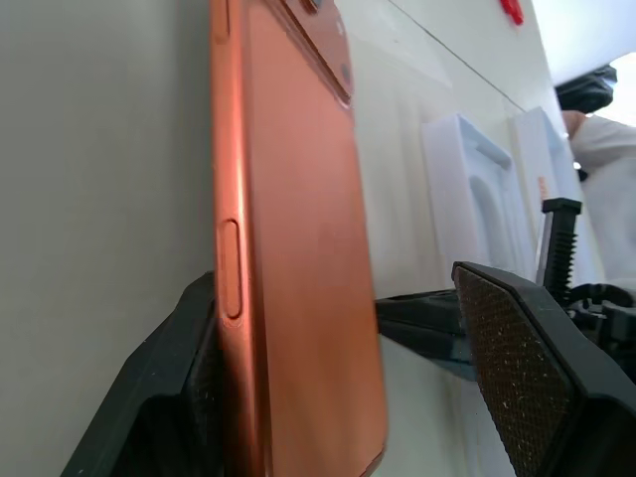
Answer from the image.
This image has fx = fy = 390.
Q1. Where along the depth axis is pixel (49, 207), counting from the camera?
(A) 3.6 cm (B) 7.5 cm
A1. (B)

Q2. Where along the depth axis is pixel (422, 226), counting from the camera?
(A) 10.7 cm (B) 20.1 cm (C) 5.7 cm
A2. (B)

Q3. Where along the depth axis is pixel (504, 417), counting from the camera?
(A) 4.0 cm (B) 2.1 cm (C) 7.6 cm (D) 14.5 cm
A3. (C)

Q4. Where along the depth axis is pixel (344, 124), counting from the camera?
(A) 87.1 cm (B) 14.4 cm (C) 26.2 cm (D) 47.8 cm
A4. (B)

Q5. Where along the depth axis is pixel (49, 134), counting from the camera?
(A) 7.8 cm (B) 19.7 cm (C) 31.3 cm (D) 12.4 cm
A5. (A)

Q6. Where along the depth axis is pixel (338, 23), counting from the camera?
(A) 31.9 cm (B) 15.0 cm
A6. (B)

